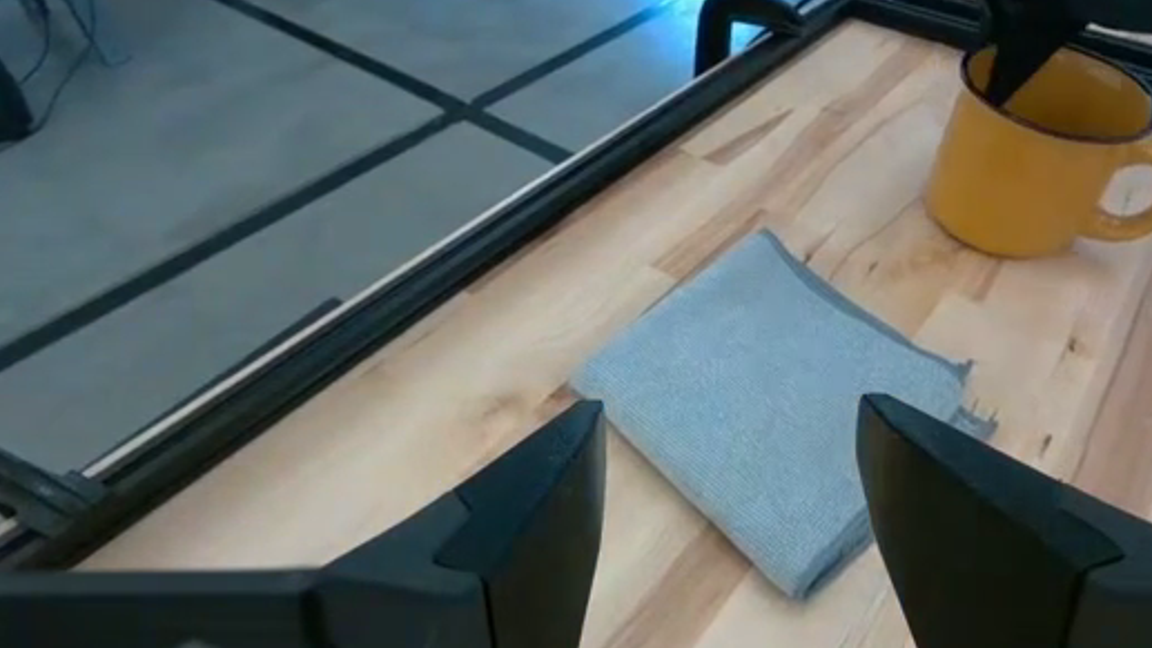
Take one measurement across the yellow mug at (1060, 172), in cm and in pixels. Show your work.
Actual size ≈ 12.5 cm
Opposite edges: (1038, 255), (1093, 57)
Size in the image = √((1093 - 1038)² + (255 - 57)²) = 205 px
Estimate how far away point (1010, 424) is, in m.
0.367
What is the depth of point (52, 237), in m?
1.845
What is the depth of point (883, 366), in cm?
37.5
